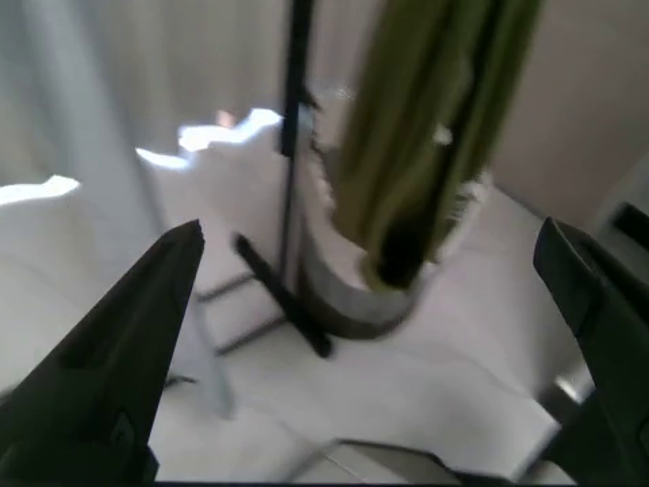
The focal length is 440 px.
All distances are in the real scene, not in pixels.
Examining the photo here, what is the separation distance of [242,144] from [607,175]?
1100 mm

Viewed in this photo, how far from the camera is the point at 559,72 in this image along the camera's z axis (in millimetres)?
1235

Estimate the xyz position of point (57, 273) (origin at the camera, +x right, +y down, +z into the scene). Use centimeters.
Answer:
(-62.3, 7.1, 103.2)

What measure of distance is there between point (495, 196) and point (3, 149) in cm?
140.2

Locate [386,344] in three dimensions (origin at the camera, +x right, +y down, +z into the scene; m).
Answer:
(0.146, 0.238, 1.036)

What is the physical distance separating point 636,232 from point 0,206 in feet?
6.142

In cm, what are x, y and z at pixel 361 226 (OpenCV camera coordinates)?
(5.0, -2.3, 59.3)

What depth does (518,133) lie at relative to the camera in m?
1.385

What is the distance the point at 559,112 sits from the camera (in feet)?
4.190

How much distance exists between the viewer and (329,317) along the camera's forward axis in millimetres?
937

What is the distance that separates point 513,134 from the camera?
1399mm

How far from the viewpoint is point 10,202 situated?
1134 millimetres

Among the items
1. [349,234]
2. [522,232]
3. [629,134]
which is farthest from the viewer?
[522,232]

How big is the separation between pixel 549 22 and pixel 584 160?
403 mm

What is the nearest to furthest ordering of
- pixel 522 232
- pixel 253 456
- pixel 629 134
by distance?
pixel 253 456 < pixel 629 134 < pixel 522 232

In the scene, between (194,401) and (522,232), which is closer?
(194,401)

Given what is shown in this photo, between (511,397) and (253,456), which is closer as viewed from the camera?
(253,456)

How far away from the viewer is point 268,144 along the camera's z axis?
56.40 inches

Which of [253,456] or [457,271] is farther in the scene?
[457,271]

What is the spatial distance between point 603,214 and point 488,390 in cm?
69.5

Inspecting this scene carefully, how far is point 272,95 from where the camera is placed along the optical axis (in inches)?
57.45

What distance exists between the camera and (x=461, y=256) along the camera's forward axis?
125.5cm

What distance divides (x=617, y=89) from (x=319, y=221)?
38.50 inches
